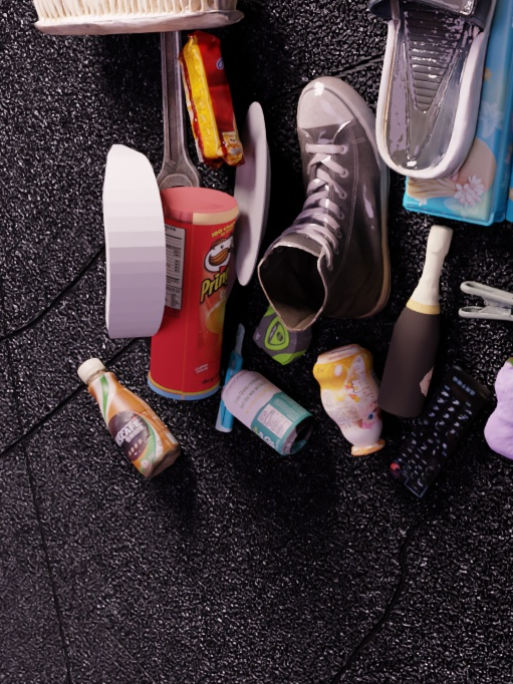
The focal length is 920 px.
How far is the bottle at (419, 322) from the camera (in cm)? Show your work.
Opposite edges: (442, 225), (397, 417)
Actual span across the line of sight ≈ 18.7 cm
Span in pixels = √((442 - 397)² + (417 - 225)²) = 197 px
Depth = focal length × actual span / span in pixels = 920 × 18.7 / 197 = 87.3 cm
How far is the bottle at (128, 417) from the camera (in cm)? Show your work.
Opposite edges: (84, 361), (166, 468)
Actual span across the line of sight ≈ 17.0 cm
Span in pixels = √((166 - 84)² + (468 - 361)²) = 135 px
Depth = focal length × actual span / span in pixels = 920 × 17.0 / 135 = 115.9 cm
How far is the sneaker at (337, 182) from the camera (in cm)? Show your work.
Opposite edges: (319, 77), (324, 317)
Actual span across the line of sight ≈ 22.5 cm
Span in pixels = √((324 - 319)² + (317 - 77)²) = 240 px
Depth = focal length × actual span / span in pixels = 920 × 22.5 / 240 = 86.2 cm
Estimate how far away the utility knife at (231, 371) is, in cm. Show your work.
Opposite edges: (243, 325), (222, 432)
Actual span across the line of sight ≈ 12.6 cm
Span in pixels = √((243 - 222)² + (432 - 325)²) = 109 px
Depth = focal length × actual span / span in pixels = 920 × 12.6 / 109 = 106.3 cm
